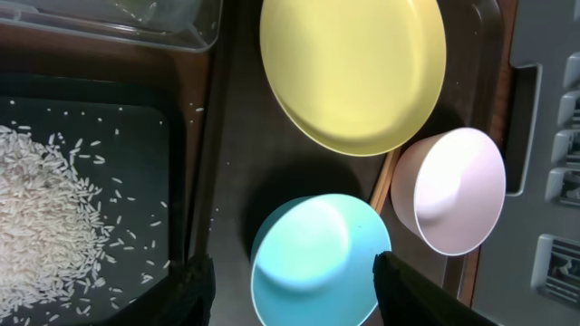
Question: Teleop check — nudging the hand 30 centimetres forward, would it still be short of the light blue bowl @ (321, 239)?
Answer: no

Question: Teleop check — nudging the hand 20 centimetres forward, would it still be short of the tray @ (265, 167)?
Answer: no

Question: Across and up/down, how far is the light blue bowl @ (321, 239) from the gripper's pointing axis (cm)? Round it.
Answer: right by 3 centimetres and down by 11 centimetres

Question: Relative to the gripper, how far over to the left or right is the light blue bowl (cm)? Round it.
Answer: right by 3 centimetres

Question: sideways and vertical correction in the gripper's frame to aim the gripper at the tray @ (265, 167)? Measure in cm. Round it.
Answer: left by 2 centimetres and down by 4 centimetres

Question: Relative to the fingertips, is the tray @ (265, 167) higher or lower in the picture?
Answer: higher

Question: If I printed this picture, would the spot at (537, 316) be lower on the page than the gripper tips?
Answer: yes

